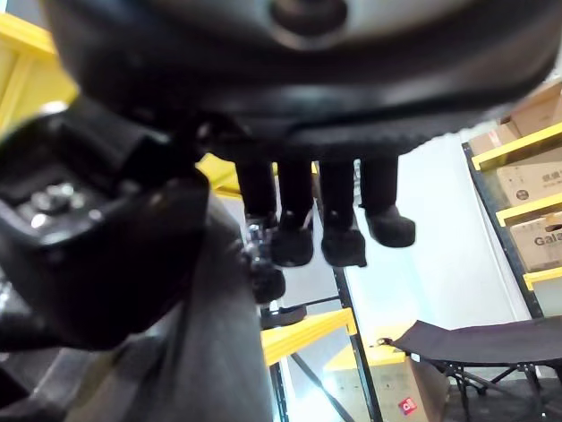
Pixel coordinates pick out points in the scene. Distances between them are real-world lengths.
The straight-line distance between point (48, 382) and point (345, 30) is 5 in.
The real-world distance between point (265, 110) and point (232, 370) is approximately 2 in.
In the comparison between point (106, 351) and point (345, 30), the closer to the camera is point (345, 30).
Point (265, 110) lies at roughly 2 in from the camera.
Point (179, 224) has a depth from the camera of 3 in.
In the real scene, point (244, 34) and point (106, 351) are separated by 3 in, point to point.
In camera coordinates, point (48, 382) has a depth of 3 in.
